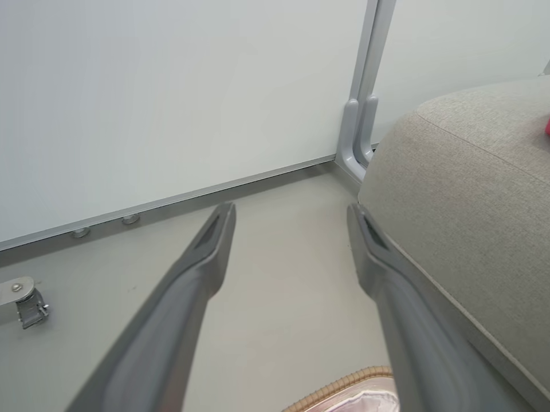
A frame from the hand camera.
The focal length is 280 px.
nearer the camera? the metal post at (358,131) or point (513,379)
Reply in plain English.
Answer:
Depth-wise, of the metal post at (358,131) and point (513,379), the nearer is point (513,379).
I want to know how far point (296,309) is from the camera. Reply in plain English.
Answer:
Point (296,309) appears at a camera distance of 525 mm.
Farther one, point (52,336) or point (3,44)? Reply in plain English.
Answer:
Of point (52,336) and point (3,44), the more distant from the viewpoint is point (52,336).
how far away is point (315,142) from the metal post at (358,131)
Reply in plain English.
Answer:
In the real scene, the metal post at (358,131) and point (315,142) are separated by 140 mm, point to point.
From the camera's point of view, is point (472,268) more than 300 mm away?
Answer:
Yes.
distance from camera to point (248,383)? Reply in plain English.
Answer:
The distance between the camera and point (248,383) comes out to 435 mm.
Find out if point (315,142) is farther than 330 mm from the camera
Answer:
Yes.
